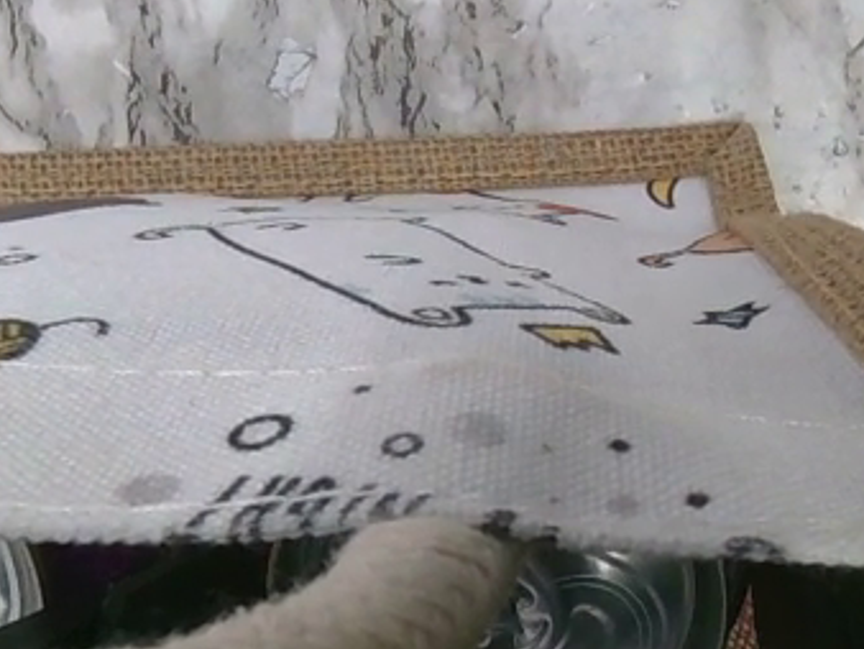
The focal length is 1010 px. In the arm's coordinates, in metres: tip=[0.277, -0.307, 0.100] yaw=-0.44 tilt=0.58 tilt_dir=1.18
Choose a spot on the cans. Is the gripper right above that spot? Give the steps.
Cans: pixel (578, 647)
Where the gripper would land: (500, 541)
Error right in the image ≈ 0.011 m
Error up in the image ≈ 0.001 m
Image right, in the arm's axes = (cos(yaw), sin(yaw)) = (cos(-0.44), sin(-0.44)) = (0.905, -0.426)
Image up, in the arm's axes = (-sin(yaw), cos(yaw)) = (0.426, 0.905)
Move = error right × image right + error up × image up = 0.011 × (0.905, -0.426) + 0.001 × (0.426, 0.905) = (0.010, -0.004) m
Goal = tip + move = (0.277, -0.307) + (0.010, -0.004) = (0.287, -0.311) m
Distance to move = √(0.010² + (-0.004)²) = 0.011 m
Lined up (within 0.02 m)? 0.011 < 0.02, so yes
